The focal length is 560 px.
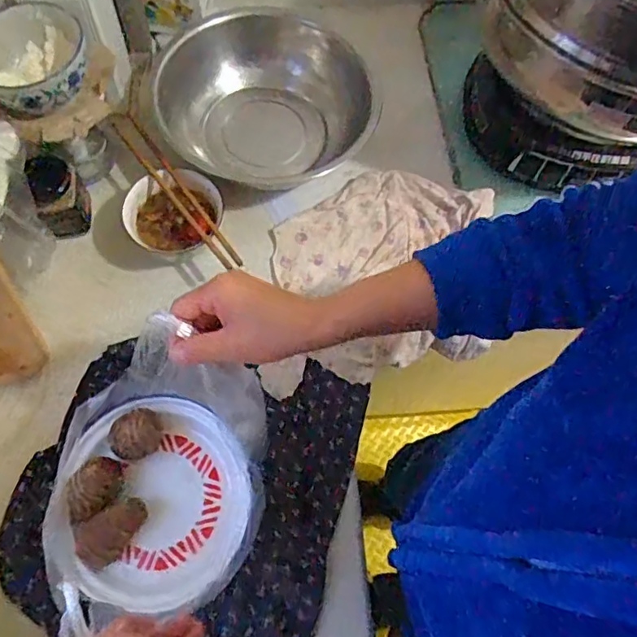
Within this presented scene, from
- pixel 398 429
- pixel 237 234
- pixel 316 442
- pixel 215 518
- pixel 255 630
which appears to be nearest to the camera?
pixel 215 518

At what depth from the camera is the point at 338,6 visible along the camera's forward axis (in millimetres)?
822

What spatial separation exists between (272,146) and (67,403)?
1.343 feet

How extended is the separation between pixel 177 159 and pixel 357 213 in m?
0.224

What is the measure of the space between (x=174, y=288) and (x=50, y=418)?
190mm

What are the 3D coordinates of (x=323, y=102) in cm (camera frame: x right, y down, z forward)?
(0.6, -28.8, 72.4)

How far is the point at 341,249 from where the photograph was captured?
0.665m

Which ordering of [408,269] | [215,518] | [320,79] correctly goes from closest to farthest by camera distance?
[408,269], [215,518], [320,79]

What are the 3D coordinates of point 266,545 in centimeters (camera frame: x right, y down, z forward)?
(-5.0, 21.1, 53.1)

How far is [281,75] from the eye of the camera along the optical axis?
0.727 meters

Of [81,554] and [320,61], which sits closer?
[81,554]

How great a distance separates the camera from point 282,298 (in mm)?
384

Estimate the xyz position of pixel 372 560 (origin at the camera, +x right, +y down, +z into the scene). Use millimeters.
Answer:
(114, 531, 1282)

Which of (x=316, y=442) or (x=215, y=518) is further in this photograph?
(x=316, y=442)

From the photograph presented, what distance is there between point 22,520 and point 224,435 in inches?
9.00

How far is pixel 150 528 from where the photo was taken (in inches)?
17.79

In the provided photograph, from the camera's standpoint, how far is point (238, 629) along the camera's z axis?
50.5cm

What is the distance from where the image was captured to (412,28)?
2.790 ft

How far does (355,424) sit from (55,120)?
17.77 inches

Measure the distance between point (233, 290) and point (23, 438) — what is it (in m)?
0.340

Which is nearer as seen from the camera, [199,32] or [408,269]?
[408,269]

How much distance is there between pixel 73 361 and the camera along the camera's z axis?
0.591 meters

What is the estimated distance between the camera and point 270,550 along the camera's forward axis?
1.740ft
